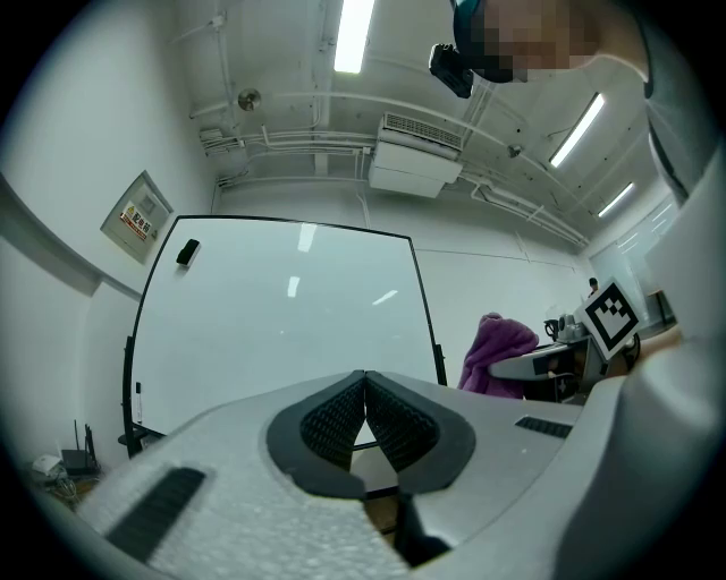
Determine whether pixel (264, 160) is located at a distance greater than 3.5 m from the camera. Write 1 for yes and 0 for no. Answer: 0
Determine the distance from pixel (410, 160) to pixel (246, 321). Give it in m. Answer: 1.91 m.
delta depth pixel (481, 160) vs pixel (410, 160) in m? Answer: 0.48 m.
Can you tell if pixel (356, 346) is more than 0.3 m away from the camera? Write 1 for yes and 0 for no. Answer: 1
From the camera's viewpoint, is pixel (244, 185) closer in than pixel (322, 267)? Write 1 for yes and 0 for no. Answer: 0
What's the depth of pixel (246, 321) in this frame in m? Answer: 0.50 m.
